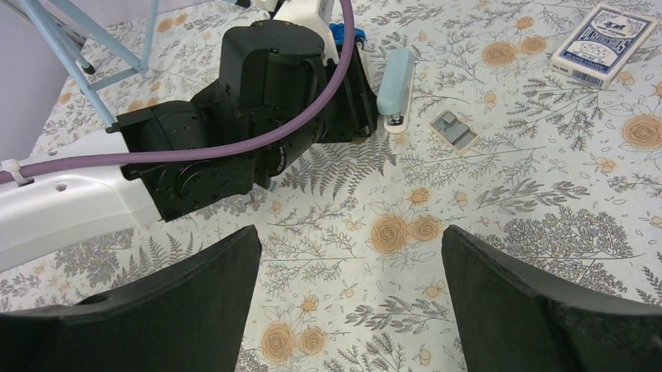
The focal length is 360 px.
how much do we shift the wrist sideways to center the fingers on the small white box at (607, 38)
[centimeters] Tell me briefly. 28.1 cm to the right, approximately.
Does the TCP fall short of the cloth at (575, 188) after 23 cm along its heading? no
Is the cloth to the gripper's left or to its right? Answer in a sentence. I'd say right.
I need the approach-axis distance from the fingertips to the small white box at (607, 38). [centimeters] Tell me briefly. 29.6 cm or so.
